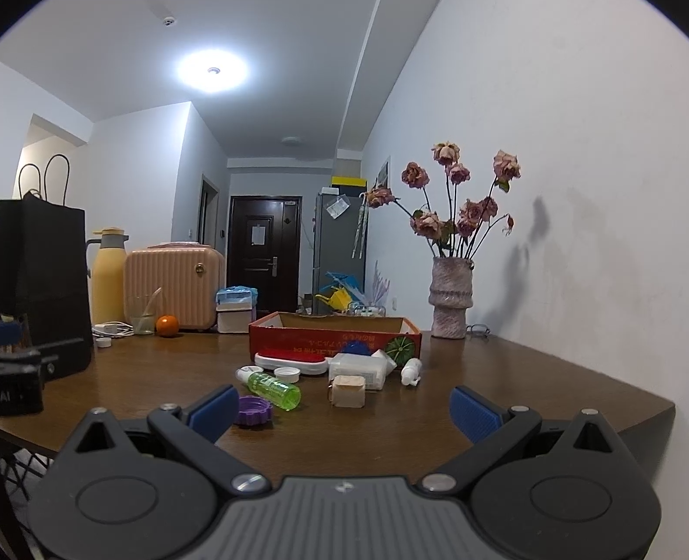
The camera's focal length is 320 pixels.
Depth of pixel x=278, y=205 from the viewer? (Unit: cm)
500.2 centimeters.

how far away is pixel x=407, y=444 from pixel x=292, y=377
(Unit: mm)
234 millimeters.

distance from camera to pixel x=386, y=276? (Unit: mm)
2532 millimeters.

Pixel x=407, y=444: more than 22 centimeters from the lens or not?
Yes.

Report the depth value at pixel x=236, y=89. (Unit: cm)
267.1 centimeters.

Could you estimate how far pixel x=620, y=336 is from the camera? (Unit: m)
0.472 meters.

